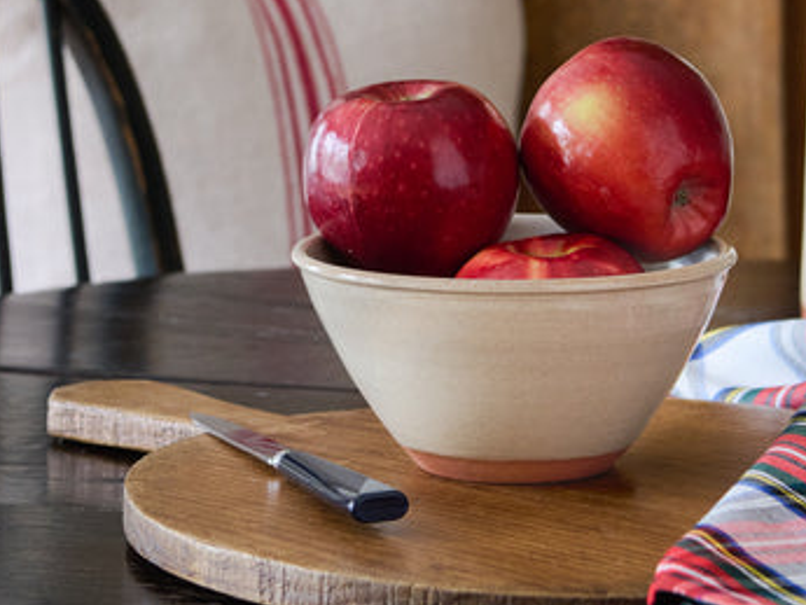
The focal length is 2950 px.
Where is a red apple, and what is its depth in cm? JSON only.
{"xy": [629, 148], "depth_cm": 107.7}
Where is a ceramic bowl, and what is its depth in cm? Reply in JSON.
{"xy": [512, 358], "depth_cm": 102.3}
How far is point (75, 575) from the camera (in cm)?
103.2
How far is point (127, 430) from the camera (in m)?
1.18
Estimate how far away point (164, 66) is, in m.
2.21
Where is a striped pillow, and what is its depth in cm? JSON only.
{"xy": [258, 61], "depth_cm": 224.4}
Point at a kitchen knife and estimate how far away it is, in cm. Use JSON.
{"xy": [311, 473], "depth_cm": 104.9}
